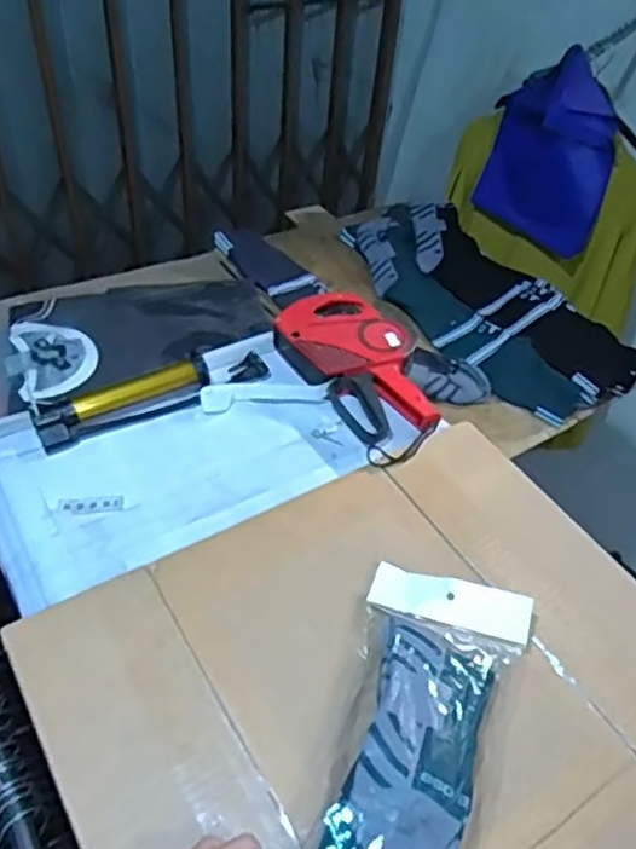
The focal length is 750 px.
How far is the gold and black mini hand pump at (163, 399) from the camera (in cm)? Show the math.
Opposite edges: (37, 435), (259, 357)
Real size ≈ 25.5 cm
Apparent size = √((259 - 37)² + (435 - 357)²) = 235 px
Distance = focal length × real size / apparent size = 750 × 25.5 / 235 = 81.4 cm
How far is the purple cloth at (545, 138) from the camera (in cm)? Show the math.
Opposite edges: (582, 47), (523, 236)
Real size ≈ 37.0 cm
Apparent size = √((582 - 523)² + (236 - 47)²) = 198 px
Distance = focal length × real size / apparent size = 750 × 37.0 / 198 = 140.2 cm
